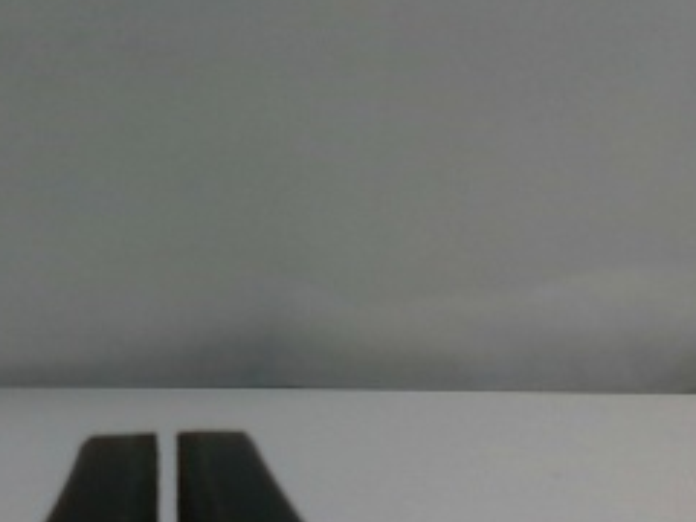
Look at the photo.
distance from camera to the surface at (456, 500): 56.8 cm
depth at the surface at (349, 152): 60.5 cm
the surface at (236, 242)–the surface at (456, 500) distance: 15.3 cm
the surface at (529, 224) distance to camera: 63.9 cm
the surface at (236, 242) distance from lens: 62.1 cm
